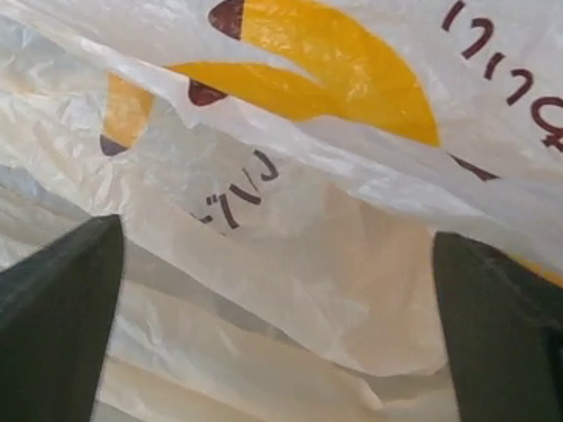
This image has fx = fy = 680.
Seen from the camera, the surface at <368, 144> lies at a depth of 11.8 cm.
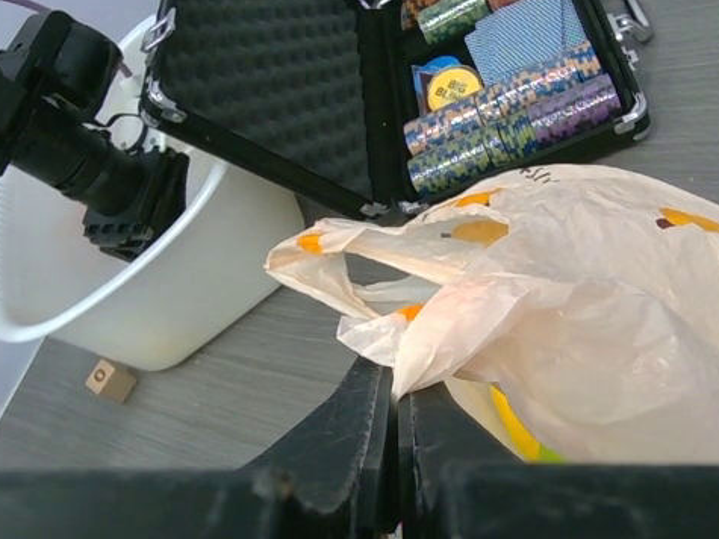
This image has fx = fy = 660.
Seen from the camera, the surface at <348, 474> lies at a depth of 7.7 cm.
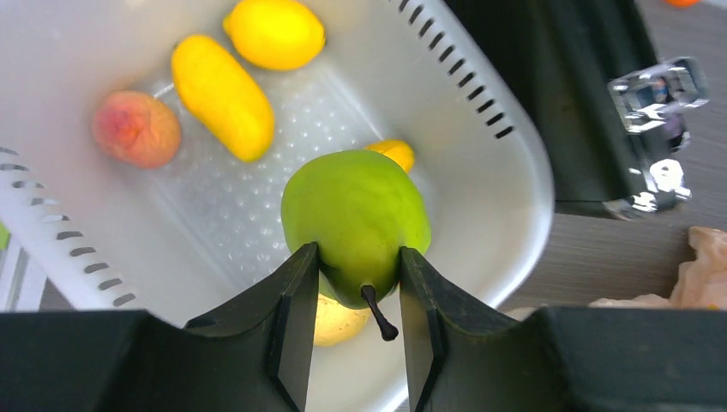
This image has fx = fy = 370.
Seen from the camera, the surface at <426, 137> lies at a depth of 35.3 cm.
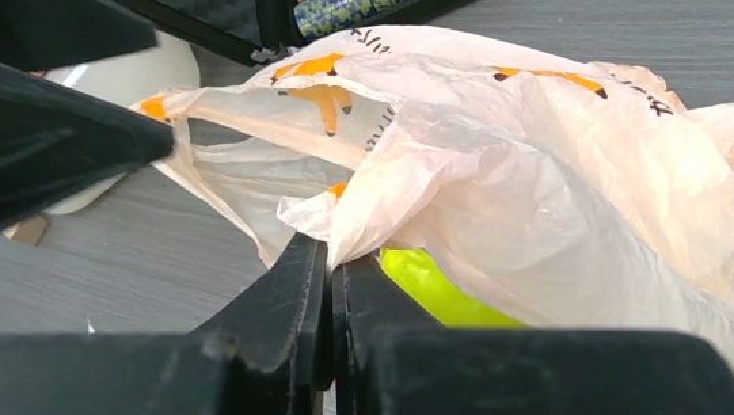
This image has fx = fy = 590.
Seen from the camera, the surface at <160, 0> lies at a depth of 43.1 cm.
